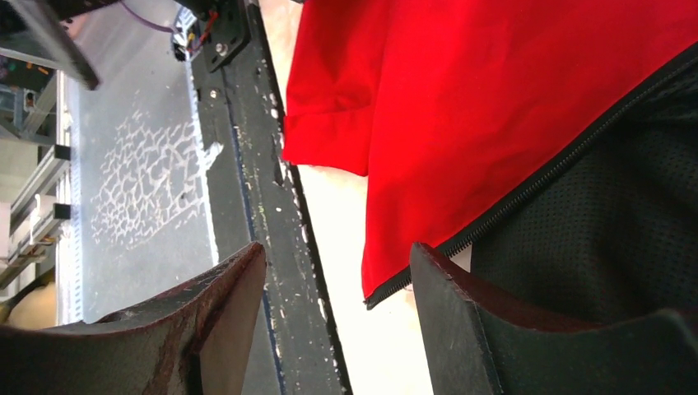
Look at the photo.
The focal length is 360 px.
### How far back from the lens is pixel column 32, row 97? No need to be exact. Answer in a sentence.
From where the picture was taken, pixel column 32, row 97 is about 3114 millimeters away.

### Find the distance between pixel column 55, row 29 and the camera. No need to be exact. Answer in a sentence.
Pixel column 55, row 29 has a depth from the camera of 109 millimeters.

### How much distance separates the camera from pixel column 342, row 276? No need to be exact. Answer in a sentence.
Pixel column 342, row 276 appears at a camera distance of 278 millimeters.

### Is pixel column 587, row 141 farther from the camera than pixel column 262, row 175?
No.

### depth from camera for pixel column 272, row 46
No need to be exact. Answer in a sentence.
The camera sees pixel column 272, row 46 at a depth of 362 millimeters.

